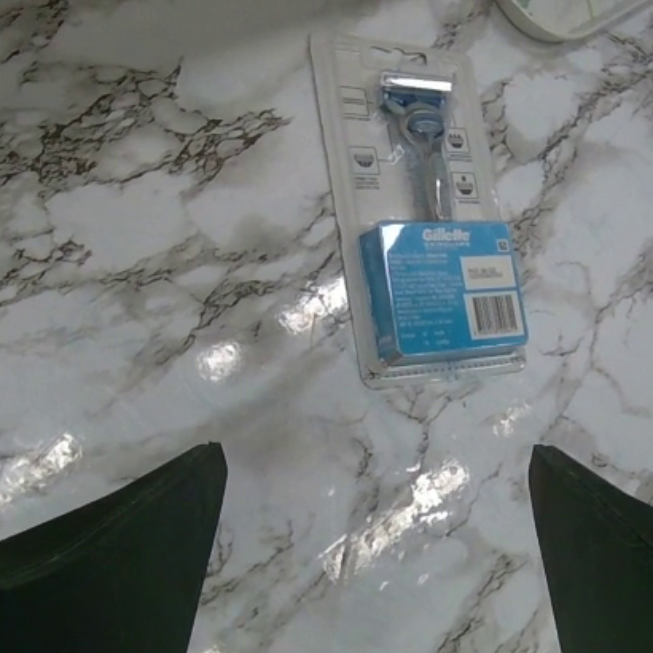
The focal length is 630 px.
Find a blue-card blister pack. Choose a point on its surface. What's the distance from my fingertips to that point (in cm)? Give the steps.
Where the fingertips would meet: pixel (375, 460), depth ~ 14.9 cm
Blue-card blister pack: pixel (427, 246), depth ~ 32.3 cm
Ahead = object depth - fingertip depth = 32.3 - 14.9 = 17.4 cm
Right of the fingertips ~ 1.9 cm
Down from the fingertips ~ -8.9 cm
Distance = sqrt(ahead**2 + right**2 + down**2) = sqrt(17.4**2 + 1.9**2 + (-8.9)**2) = 19.6 cm
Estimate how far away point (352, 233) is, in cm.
32.9
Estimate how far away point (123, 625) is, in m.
0.098
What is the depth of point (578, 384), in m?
0.380
